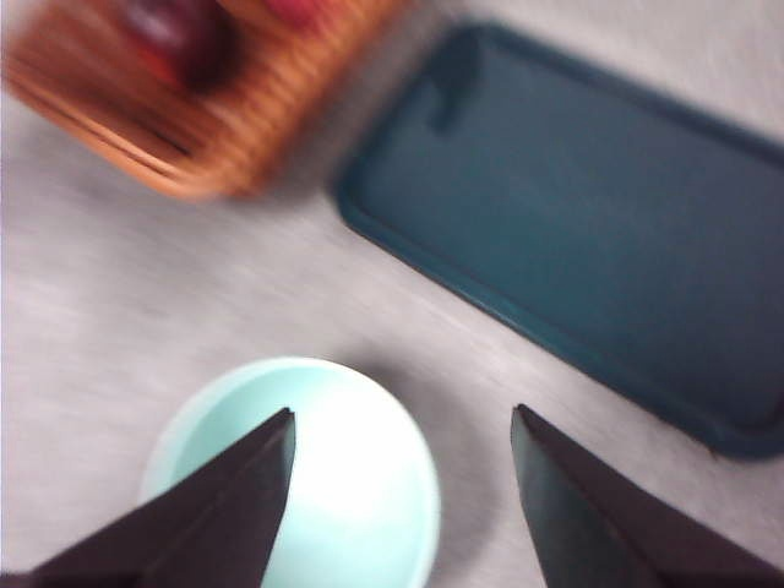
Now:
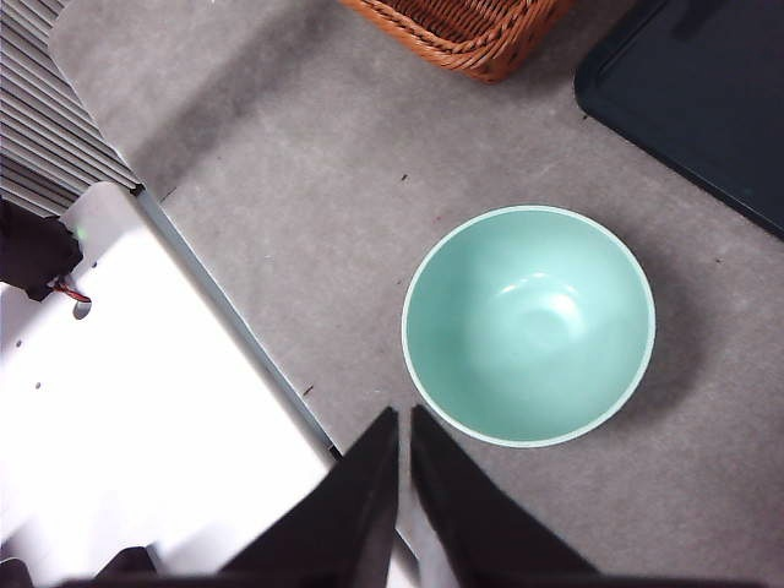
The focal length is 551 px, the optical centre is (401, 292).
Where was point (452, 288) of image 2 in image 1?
hidden
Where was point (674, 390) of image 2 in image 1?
[474, 535]
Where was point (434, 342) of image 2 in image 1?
hidden
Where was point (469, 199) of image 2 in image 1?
[235, 334]
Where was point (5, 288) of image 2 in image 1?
out of view
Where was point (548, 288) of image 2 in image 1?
[331, 436]
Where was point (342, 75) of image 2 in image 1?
[70, 192]
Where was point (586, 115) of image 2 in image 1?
[350, 232]
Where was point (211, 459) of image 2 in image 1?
out of view
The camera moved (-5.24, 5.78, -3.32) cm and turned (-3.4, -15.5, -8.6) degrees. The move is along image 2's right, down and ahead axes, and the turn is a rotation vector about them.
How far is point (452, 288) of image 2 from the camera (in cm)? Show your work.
Match in image 1: hidden, so can't triangulate
Depth by eye: about 31.2 cm
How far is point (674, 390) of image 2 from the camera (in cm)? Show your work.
Match in image 1: (474, 535)
Lens distortion: small
Corrected for the turn = (474, 535) rotated by (3.4, 15.5, 8.6) degrees = (593, 531)
Shift in y = 531 - 390 = 141 px
Pixels from centre = 531 - 292 = 239 px
Depth = (focal length * move down - pixels from centre * move ahead) / shift = (551 * 5.78 - 239 * (-3.32)) / 141 = (3184.78 - (-793.48)) / 141 = 3978.26 / 141 = 28.2 cm
